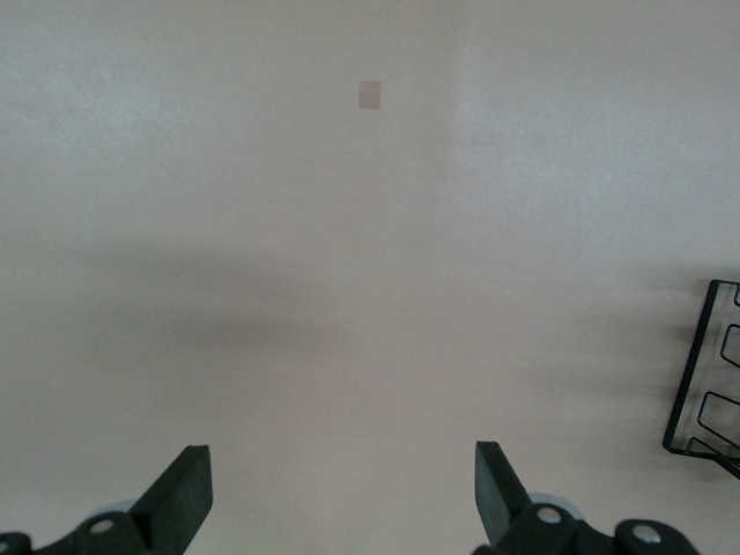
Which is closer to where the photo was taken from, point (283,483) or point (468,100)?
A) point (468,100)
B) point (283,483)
A
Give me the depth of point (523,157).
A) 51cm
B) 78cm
A
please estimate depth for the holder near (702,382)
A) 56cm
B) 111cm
A
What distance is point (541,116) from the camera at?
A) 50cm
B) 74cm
A
